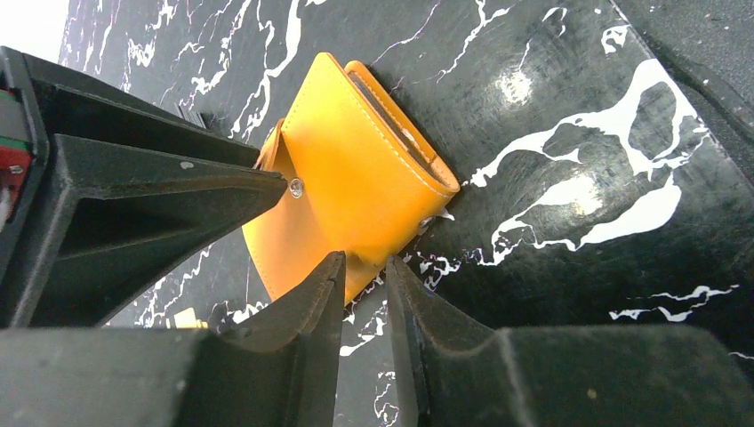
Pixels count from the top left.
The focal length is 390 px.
The distance from the fingertips to the card holder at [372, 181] is 3.3 cm.
